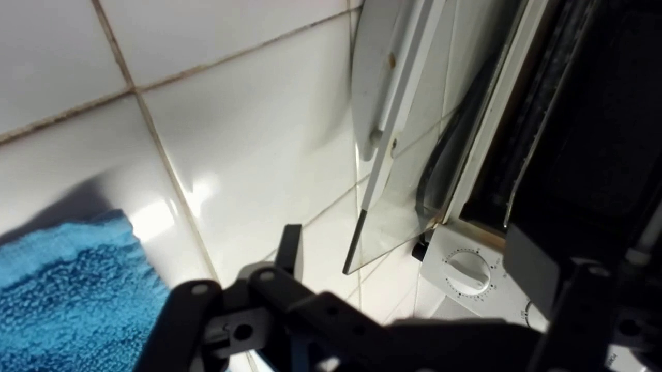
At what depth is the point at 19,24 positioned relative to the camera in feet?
0.32

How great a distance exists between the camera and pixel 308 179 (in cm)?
21.6

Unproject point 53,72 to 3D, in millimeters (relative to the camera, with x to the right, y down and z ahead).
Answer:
(-79, -33, 107)

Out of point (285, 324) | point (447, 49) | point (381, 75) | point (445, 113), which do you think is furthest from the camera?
point (445, 113)

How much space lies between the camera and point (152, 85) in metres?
0.13

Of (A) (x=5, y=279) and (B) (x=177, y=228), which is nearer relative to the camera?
(A) (x=5, y=279)

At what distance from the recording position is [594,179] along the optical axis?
0.46 meters

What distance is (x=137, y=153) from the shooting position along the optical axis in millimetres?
134

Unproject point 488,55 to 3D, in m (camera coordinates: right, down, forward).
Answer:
(0.139, -0.120, 0.341)

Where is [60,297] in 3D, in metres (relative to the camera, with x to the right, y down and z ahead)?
(-0.094, 0.037, 0.130)

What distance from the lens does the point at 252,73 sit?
0.16 m

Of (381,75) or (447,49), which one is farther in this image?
(447,49)

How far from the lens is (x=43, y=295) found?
4.99 inches

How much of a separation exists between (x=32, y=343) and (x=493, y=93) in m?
0.32

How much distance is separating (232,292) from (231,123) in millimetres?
75

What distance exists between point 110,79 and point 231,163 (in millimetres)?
60

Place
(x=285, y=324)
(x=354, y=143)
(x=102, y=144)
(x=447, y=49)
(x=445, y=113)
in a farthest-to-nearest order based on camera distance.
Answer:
1. (x=445, y=113)
2. (x=447, y=49)
3. (x=354, y=143)
4. (x=102, y=144)
5. (x=285, y=324)

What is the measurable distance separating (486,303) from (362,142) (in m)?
0.24

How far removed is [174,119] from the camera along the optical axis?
14.0 centimetres

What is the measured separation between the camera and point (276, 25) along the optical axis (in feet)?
0.52

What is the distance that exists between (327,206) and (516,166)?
0.26m

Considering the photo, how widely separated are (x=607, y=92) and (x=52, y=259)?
0.54 meters

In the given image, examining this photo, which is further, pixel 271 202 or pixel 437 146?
pixel 437 146
